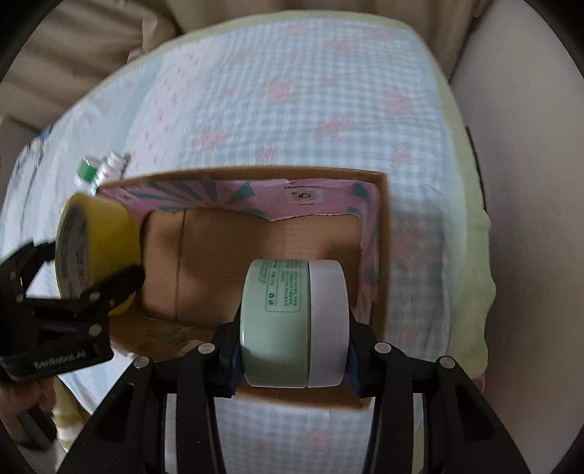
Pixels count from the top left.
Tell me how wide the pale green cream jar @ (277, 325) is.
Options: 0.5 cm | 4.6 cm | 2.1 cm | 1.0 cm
4.6 cm
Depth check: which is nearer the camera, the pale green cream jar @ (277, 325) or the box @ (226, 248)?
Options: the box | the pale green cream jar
the pale green cream jar
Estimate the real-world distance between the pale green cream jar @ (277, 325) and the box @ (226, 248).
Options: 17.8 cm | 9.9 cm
17.8 cm
